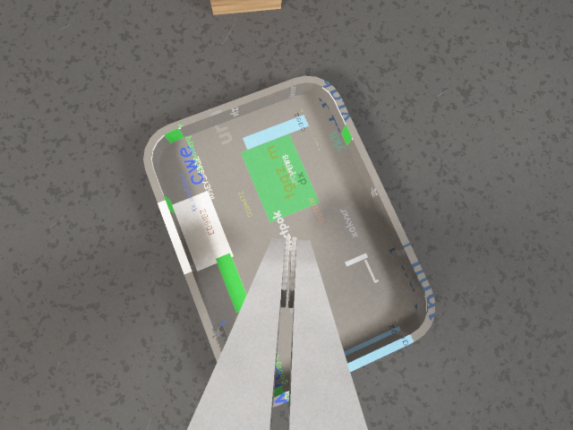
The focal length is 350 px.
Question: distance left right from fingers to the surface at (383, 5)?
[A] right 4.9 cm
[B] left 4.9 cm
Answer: [A]

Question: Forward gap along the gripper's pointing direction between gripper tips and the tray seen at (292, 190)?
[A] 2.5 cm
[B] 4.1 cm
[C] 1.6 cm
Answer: [B]

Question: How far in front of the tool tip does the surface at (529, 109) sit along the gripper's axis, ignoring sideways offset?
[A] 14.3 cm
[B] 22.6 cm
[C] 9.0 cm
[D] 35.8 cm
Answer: [C]

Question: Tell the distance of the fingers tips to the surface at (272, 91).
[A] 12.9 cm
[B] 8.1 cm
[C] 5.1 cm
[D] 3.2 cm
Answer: [B]

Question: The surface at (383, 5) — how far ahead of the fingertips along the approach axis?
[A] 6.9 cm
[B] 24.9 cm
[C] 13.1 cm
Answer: [C]

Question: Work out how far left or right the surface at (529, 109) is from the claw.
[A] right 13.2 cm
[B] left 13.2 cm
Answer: [A]

